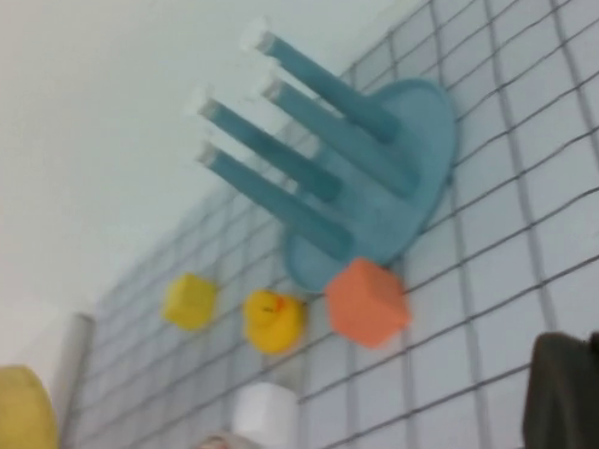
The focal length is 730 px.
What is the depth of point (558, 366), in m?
0.100
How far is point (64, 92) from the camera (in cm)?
67.4
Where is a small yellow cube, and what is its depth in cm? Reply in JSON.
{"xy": [190, 299], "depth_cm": 64.6}
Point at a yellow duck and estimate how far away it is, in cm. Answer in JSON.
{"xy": [273, 315], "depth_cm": 50.1}
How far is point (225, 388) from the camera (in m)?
0.566
